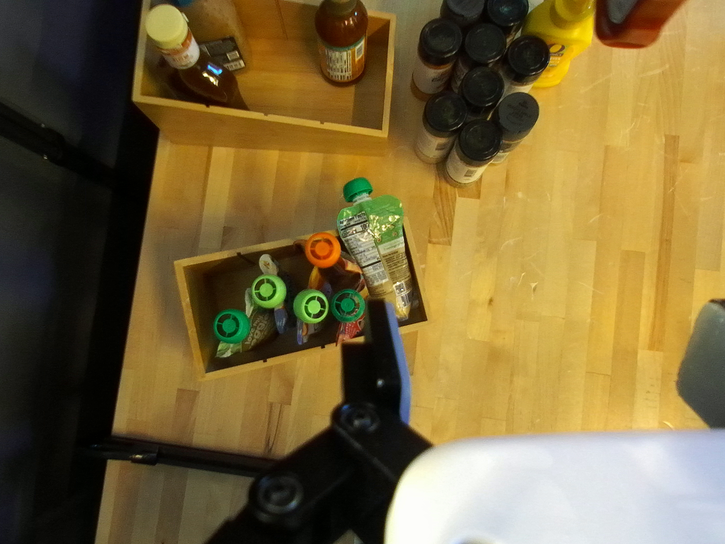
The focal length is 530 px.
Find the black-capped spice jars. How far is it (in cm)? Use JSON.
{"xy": [483, 91], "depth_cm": 55.1}
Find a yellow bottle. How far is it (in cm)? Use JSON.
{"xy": [562, 41], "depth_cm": 55.4}
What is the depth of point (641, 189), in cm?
63.6
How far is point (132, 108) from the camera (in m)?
0.905
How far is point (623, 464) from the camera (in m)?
0.077
